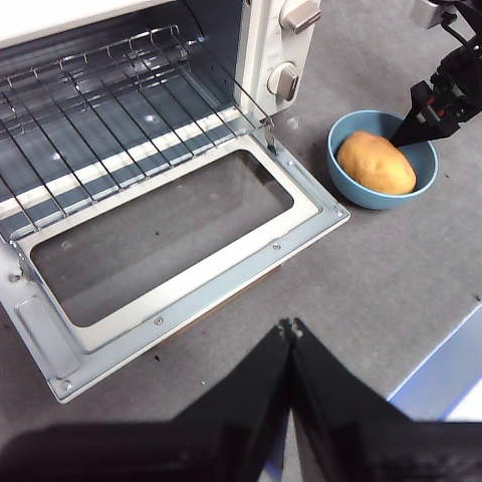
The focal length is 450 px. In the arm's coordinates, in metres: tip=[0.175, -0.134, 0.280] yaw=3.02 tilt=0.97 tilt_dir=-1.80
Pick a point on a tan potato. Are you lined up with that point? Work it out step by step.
Tan potato: at (368, 156)
Spot straight below the gripper: below the image
Error right in the image ≈ 0.113 m
Error up in the image ≈ 0.296 m
Image right, in the arm's axes = (cos(yaw), sin(yaw)) = (cos(3.02), sin(3.02)) = (-0.993, 0.121)
Image up, in the arm's axes = (-sin(yaw), cos(yaw)) = (-0.121, -0.993)
Move = error right × image right + error up × image up = 0.113 × (-0.993, 0.121) + 0.296 × (-0.121, -0.993) = (-0.148, -0.280) m
New position = tip + move = (0.175, -0.134) + (-0.148, -0.280) = (0.027, -0.414) m
Distance to move = √((-0.148)² + (-0.280)²) = 0.317 m
Lined up (within 0.02 m)? 0.317 ≥ 0.02, so no
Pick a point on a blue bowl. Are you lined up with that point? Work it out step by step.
Blue bowl: at (379, 123)
Spot straight below the gripper: below the image
Error right in the image ≈ 0.134 m
Error up in the image ≈ 0.359 m
Image right, in the arm's axes = (cos(yaw), sin(yaw)) = (cos(3.02), sin(3.02)) = (-0.993, 0.121)
Image up, in the arm's axes = (-sin(yaw), cos(yaw)) = (-0.121, -0.993)
Move = error right × image right + error up × image up = 0.134 × (-0.993, 0.121) + 0.359 × (-0.121, -0.993) = (-0.177, -0.340) m
New position = tip + move = (0.175, -0.134) + (-0.177, -0.340) = (-0.002, -0.474) m
Distance to move = √((-0.177)² + (-0.340)²) = 0.383 m
Lined up (within 0.02 m)? 0.383 ≥ 0.02, so no
